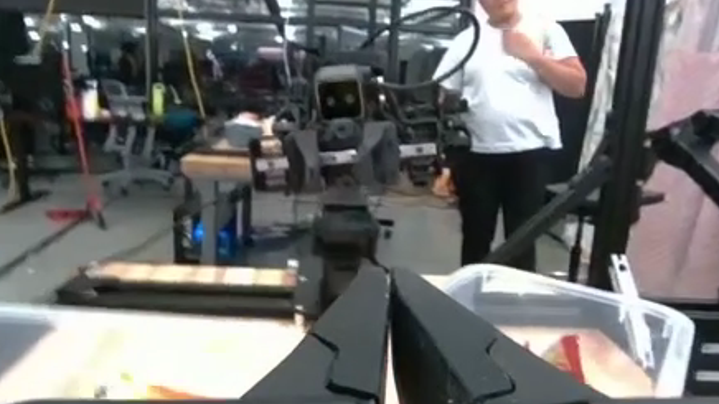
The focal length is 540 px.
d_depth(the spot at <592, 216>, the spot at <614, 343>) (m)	0.32
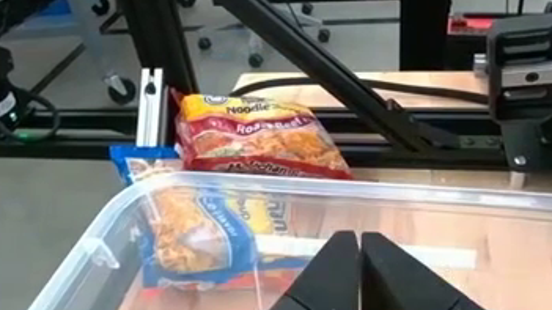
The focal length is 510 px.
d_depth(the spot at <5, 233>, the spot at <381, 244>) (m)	1.75
